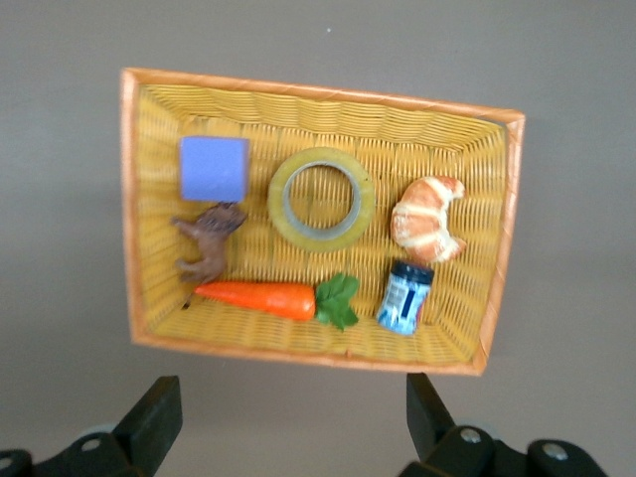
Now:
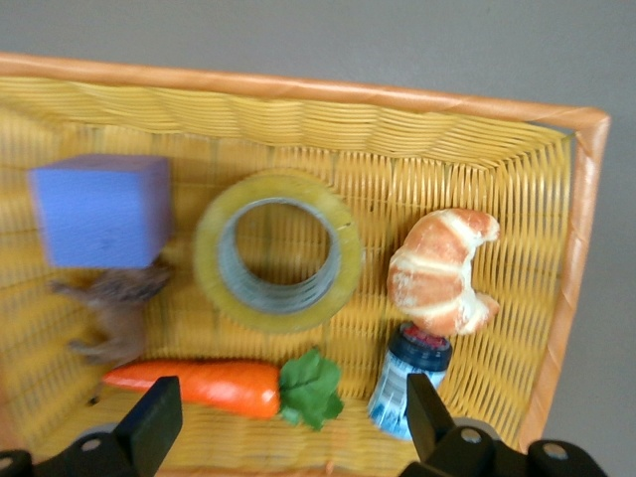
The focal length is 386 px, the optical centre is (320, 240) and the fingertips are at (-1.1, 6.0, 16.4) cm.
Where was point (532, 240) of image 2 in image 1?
[485, 197]
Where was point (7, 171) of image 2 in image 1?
[155, 143]
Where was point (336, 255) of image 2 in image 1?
[358, 199]
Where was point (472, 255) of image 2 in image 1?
[447, 207]
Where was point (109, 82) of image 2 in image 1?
[230, 88]
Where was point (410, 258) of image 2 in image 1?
[406, 206]
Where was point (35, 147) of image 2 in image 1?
[169, 130]
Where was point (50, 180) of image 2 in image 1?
[191, 144]
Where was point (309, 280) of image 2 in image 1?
[338, 224]
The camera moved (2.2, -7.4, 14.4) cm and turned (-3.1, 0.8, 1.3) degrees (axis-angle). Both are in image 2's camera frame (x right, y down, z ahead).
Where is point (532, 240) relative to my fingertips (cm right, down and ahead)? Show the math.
Same point in image 1: (485, 197)
Lens distortion: small
Without the rotation = (485, 197) rotated by (3.1, -0.8, -1.3) degrees = (479, 172)
Shift in y = 172 − 240 = -68 px
Pixels from centre = 172 − 240 = -68 px
Depth = (focal length × move down − pixels from centre × move ahead) / shift = (386 × (-7.4) − (-68) × 14.4) / (-68) = (-2856.4 − (-979.2)) / (-68) = -1877.2 / (-68) = 27.6 cm
Right of the camera ≈ 15.3 cm
Down from the camera ≈ 0.1 cm
Offset = (right, down, depth) − fingertips = (15.3, 0.1, 27.6) − (-1.1, 6.0, 16.4) = (16.4, -5.9, 11.2) cm
Between the fingers? no
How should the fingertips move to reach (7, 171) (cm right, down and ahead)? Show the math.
Same point in image 1: (155, 143)
Lens distortion: small
Without the rotation = (155, 143) rotated by (3.1, -0.8, -1.3) degrees = (144, 124)
Shift in x = 144 − 7 = 137 px
Pixels from centre = 144 − 320 = -176 px
Depth = (focal length × move right − pixels from centre × move ahead) / shift = (386 × 2.2 − (-176) × 14.4) / 137 = (849.2 − (-2534.4)) / 137 = 3383.6 / 137 = 24.7 cm
Right of the camera ≈ -20.3 cm
Down from the camera ≈ -4.5 cm
Offset = (right, down, depth) − fingertips = (-20.3, -4.5, 24.7) − (-1.1, 6.0, 16.4) = (-19.2, -10.5, 8.3) cm
Between the fingers? no
